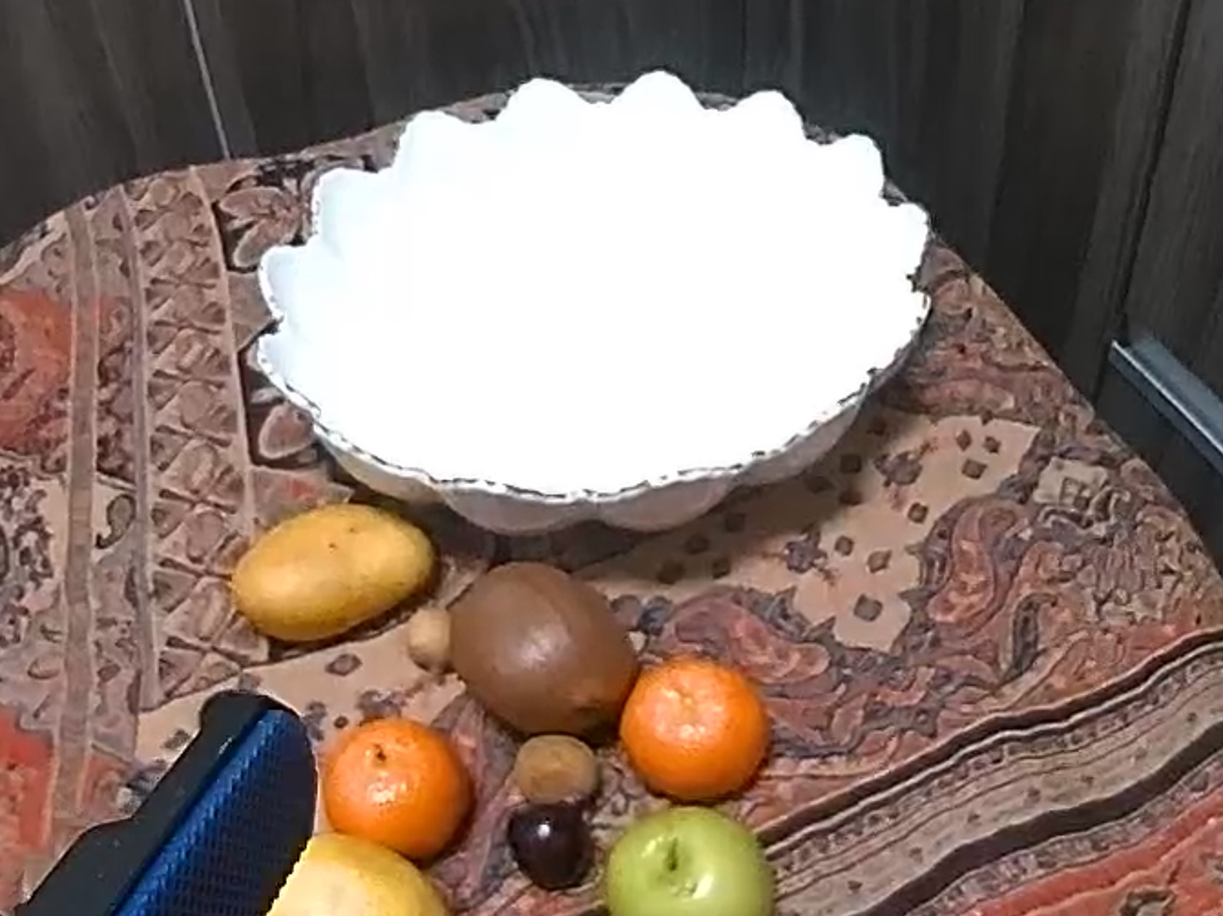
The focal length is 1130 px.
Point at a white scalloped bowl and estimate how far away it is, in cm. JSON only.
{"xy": [594, 283], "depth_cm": 53.9}
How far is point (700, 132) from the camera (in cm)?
56.2
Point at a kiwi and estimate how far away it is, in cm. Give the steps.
Location: (544, 648)
Edge pixels: (472, 582), (614, 724)
Size in pixels = sqrt((614 - 472)**2 + (724 - 582)**2) = 201 px
Actual size ~ 6.5 cm
Distance = focal length * actual size / size in pixels = 1130 * 6.5 / 201 = 36.5 cm
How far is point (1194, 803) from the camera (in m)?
0.33
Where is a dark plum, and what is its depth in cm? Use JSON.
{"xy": [550, 842], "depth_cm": 31.6}
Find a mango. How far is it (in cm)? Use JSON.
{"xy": [333, 570], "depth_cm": 38.0}
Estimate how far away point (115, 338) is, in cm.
51.3
